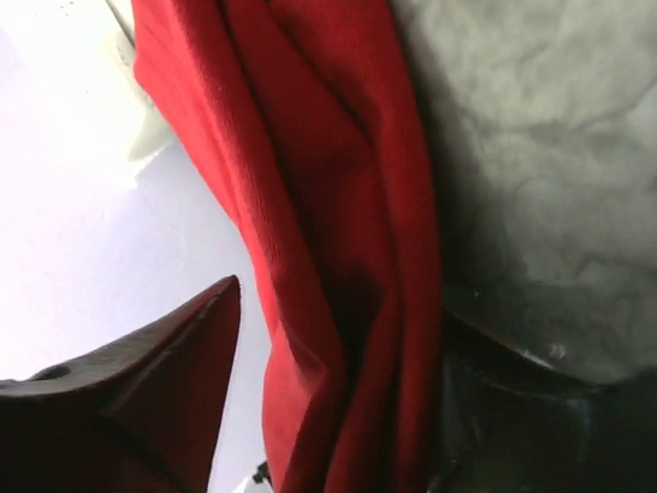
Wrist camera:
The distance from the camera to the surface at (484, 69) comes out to 64 mm.
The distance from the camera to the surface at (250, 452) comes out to 879 mm.
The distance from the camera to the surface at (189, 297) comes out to 820 mm.
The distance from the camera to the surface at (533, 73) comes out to 57 mm.
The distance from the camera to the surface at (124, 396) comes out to 72 mm.
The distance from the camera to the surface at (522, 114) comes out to 63 mm.
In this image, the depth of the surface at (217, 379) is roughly 125 mm.
